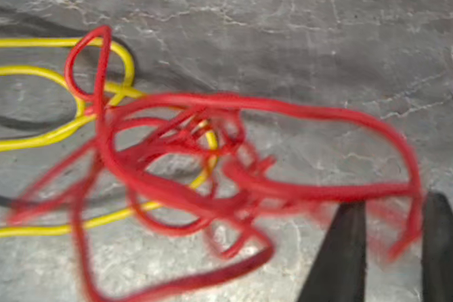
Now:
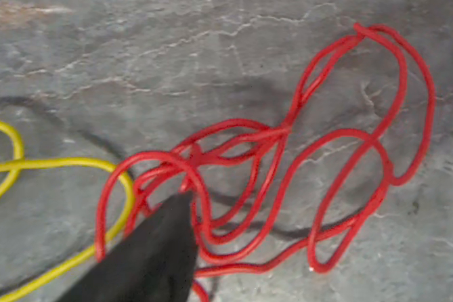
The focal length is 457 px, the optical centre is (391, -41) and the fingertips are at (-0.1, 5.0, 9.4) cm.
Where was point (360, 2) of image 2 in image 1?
out of view
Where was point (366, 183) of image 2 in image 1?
[448, 143]
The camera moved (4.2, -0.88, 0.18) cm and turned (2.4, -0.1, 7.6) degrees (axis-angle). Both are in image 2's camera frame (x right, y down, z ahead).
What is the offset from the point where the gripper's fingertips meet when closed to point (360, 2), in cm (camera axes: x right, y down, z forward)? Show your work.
In image 1: out of view, so can't triangulate
Depth by eye ≈ 19.2 cm
Right of the camera = (x - centre x) * depth / focal length = (360 - 391) * 19.2 / 457 = -1.3 cm
Down from the camera = (y - centre y) * depth / focal length = (2 - (-41)) * 19.2 / 457 = 1.8 cm
From the fingertips = (right, down, depth) - fingertips = (-1.3, 1.8, 19.2) - (-0.1, 5.0, 9.4) = (-1.2, -3.2, 9.8) cm
Between the fingers? no
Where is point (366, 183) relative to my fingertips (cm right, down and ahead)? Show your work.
In image 1: (448, 143)
Lens distortion: small
Without the rotation = (448, 143) rotated by (-2.4, 0.1, -7.6) degrees = (475, 156)
Parallax in x = 475 - 366 = 109 px
Pixels from centre = 475 - 391 = 84 px
Depth = (focal length * move right - pixels from centre * move ahead) / parallax = (457 * 4.2 - 84 * 0.18) / 109 = (1919.4 - 15.12) / 109 = 1904.28 / 109 = 17.5 cm
Right of the camera ≈ -0.9 cm
Down from the camera ≈ 8.0 cm
From the fingertips = (right, down, depth) - fingertips = (-0.9, 8.0, 17.5) - (-0.1, 5.0, 9.4) = (-0.8, 3.0, 8.1) cm
Between the fingers? no
